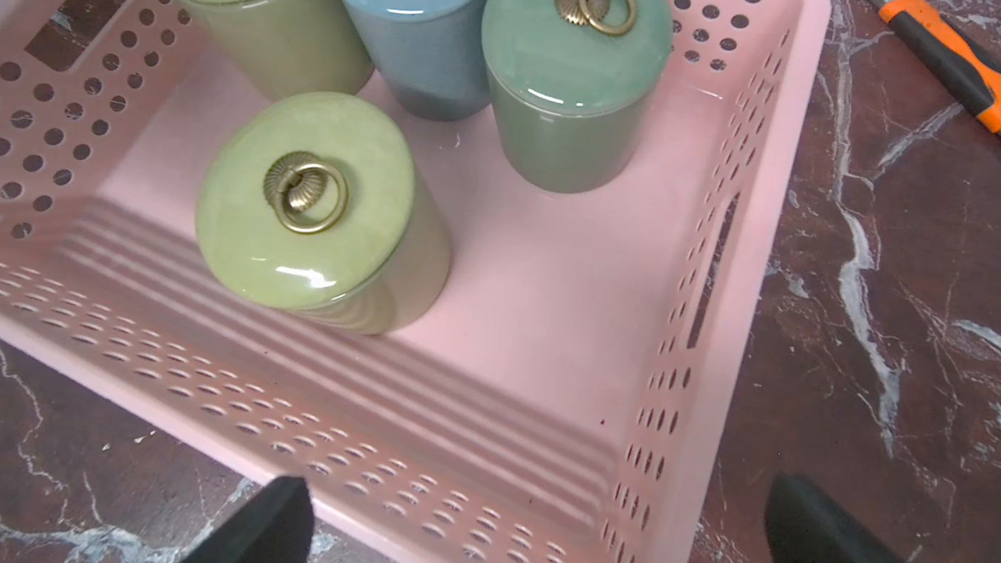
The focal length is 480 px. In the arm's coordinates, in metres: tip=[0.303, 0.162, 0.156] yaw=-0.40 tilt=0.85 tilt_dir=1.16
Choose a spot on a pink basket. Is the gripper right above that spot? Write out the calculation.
Pink basket: at (381, 433)
Where the gripper would land: (534, 464)
Gap right in the picture ≈ -0.073 m
Gap up in the picture ≈ 0.011 m
Picture right, in the arm's axes = (cos(yaw), sin(yaw)) = (cos(-0.40), sin(-0.40)) = (0.921, -0.389)
Picture up, in the arm's axes = (-sin(yaw), cos(yaw)) = (0.389, 0.921)
Move = gap right × picture right + gap up × picture up = -0.073 × (0.921, -0.389) + 0.011 × (0.389, 0.921) = (-0.063, 0.039) m
Goal = tip + move = (0.303, 0.162) + (-0.063, 0.039) = (0.240, 0.201) m
Distance to move = √((-0.063)² + 0.039²) = 0.074 m
Lined up (within 0.02 m)? 0.074 ≥ 0.02, so no
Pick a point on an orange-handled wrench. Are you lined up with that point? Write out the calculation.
Orange-handled wrench: at (938, 39)
Where the gripper would land: (534, 464)
Gap right in the picture ≈ 0.235 m
Gap up in the picture ≈ 0.214 m
Picture right, in the arm's axes = (cos(yaw), sin(yaw)) = (cos(-0.40), sin(-0.40)) = (0.921, -0.389)
Picture up, in the arm's axes = (-sin(yaw), cos(yaw)) = (0.389, 0.921)
Move = gap right × picture right + gap up × picture up = 0.235 × (0.921, -0.389) + 0.214 × (0.389, 0.921) = (0.300, 0.106) m
Goal = tip + move = (0.303, 0.162) + (0.300, 0.106) = (0.603, 0.268) m
Distance to move = √(0.300² + 0.106²) = 0.318 m
Lined up (within 0.02 m)? 0.318 ≥ 0.02, so no
